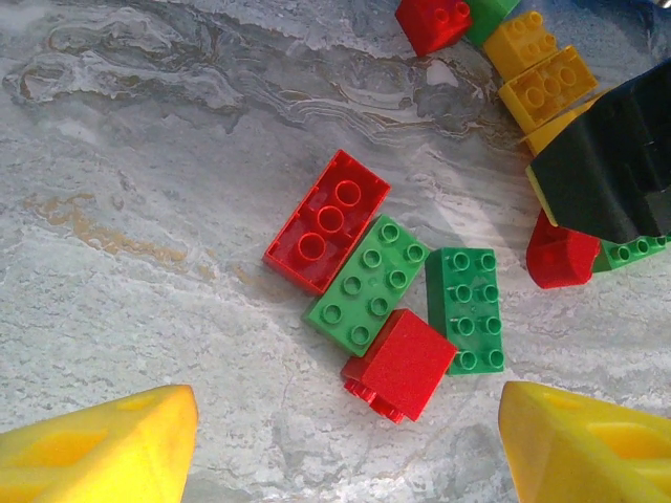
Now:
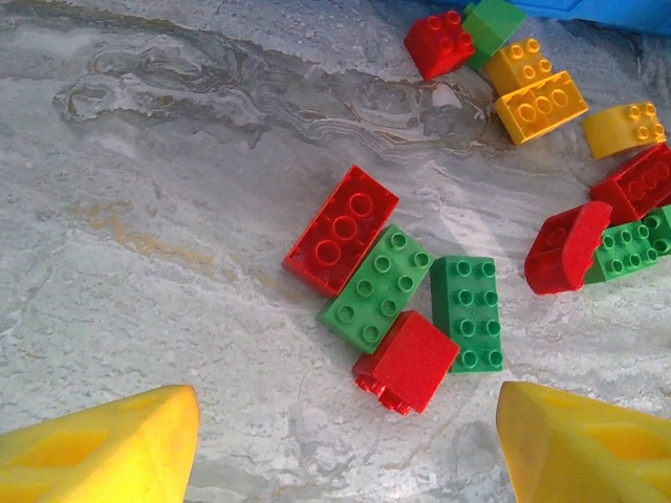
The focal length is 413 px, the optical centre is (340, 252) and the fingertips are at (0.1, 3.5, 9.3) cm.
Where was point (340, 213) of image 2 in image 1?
[325, 203]
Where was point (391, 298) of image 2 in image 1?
[382, 295]
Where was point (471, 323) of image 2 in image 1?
[469, 321]
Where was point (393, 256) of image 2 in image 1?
[384, 249]
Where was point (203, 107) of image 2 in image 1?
[174, 88]
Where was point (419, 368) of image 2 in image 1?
[413, 372]
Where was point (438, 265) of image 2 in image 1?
[434, 258]
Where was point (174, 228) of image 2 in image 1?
[143, 223]
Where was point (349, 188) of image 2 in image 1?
[335, 175]
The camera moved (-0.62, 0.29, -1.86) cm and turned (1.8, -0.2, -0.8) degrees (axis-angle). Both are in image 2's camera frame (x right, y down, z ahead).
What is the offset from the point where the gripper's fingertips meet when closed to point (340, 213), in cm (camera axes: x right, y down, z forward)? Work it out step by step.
Same point in image 1: (325, 203)
Lens distortion: small
Without the rotation = (325, 203) rotated by (-1.8, 0.2, 0.8) degrees = (327, 216)
Parallax in x = 327 - 340 = -13 px
Pixels from centre = 327 - 340 = -13 px
Depth = (focal length * move right - pixels from centre * move ahead) / parallax = (413 * (-0.62) - (-13) * (-1.86)) / (-13) = (-256.06 - 24.18) / (-13) = -280.24 / (-13) = 21.6 cm
Right of the camera = (x - centre x) * depth / focal length = (340 - 340) * 21.6 / 413 = 0.0 cm
Down from the camera = (y - centre y) * depth / focal length = (213 - 252) * 21.6 / 413 = -2.0 cm
Offset = (right, down, depth) - fingertips = (0.0, -2.0, 21.6) - (0.1, 3.5, 9.3) = (-0.1, -5.5, 12.3) cm
Would closing now pinch that exact spot? no
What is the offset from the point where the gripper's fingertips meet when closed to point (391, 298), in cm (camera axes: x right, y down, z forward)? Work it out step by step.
Same point in image 1: (382, 295)
Lens distortion: small
Without the rotation = (382, 295) rotated by (-1.8, 0.2, 0.8) degrees = (383, 309)
Parallax in y = 309 - 298 = 11 px
Pixels from centre = 309 - 252 = 57 px
Depth = (focal length * move down - pixels from centre * move ahead) / parallax = (413 * 0.29 - 57 * (-1.86)) / 11 = (119.77 - (-106.02)) / 11 = 225.79 / 11 = 20.5 cm
Right of the camera = (x - centre x) * depth / focal length = (391 - 340) * 20.5 / 413 = 2.5 cm
Down from the camera = (y - centre y) * depth / focal length = (298 - 252) * 20.5 / 413 = 2.3 cm
Offset = (right, down, depth) - fingertips = (2.5, 2.3, 20.5) - (0.1, 3.5, 9.3) = (2.4, -1.2, 11.2) cm
Would closing now pinch that exact spot? no
